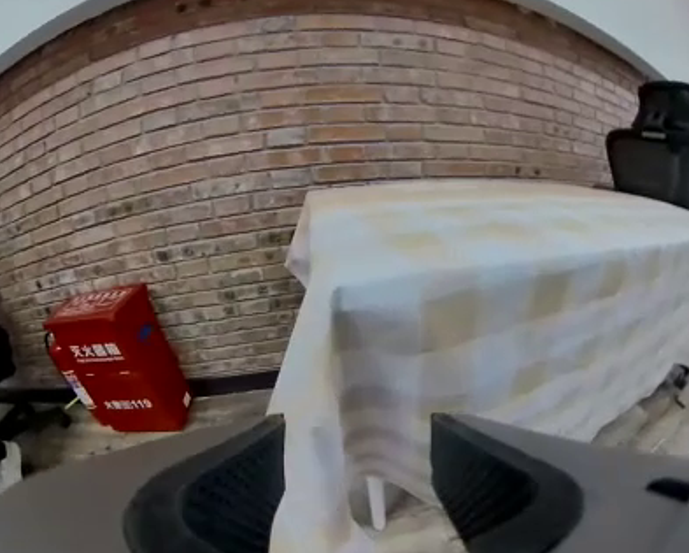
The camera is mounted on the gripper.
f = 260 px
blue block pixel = No blue block in this image.
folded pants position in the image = Not visible.
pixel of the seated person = Not visible.
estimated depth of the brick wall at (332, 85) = 711 mm.
